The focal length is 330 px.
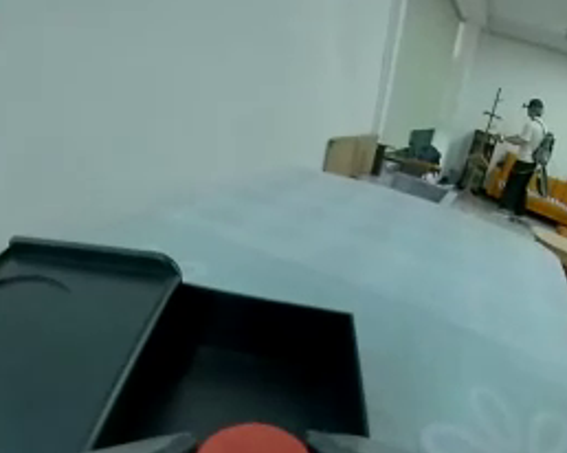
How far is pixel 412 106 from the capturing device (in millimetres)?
3076

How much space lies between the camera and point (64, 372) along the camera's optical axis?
0.126 m

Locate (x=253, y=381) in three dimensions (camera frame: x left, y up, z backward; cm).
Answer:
(1.9, -10.5, -20.8)

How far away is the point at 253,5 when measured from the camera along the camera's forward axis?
0.833 metres

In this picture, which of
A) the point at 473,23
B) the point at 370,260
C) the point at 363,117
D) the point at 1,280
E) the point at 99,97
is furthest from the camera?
the point at 473,23

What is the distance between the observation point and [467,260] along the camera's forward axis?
446 mm

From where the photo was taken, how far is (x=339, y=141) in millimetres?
1547

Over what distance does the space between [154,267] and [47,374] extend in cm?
9.7

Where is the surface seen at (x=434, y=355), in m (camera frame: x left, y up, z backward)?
(-0.132, -0.108, -0.262)

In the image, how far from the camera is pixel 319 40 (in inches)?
45.68

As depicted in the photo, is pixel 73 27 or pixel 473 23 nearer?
pixel 73 27

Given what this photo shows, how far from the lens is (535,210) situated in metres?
3.561

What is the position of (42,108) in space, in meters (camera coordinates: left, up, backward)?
(0.408, 0.218, -0.483)

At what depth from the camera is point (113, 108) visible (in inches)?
23.69

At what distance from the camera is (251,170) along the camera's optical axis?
3.471 ft

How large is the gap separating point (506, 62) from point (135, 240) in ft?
17.721

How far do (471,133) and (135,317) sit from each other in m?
5.260

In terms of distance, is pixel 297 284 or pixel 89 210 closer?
pixel 297 284

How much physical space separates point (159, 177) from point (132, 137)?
0.398 feet

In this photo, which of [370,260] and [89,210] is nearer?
[370,260]

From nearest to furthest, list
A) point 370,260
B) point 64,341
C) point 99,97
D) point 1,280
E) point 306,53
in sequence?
point 64,341
point 1,280
point 370,260
point 99,97
point 306,53

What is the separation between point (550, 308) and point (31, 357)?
51.9cm

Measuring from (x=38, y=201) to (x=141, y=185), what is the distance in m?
0.239
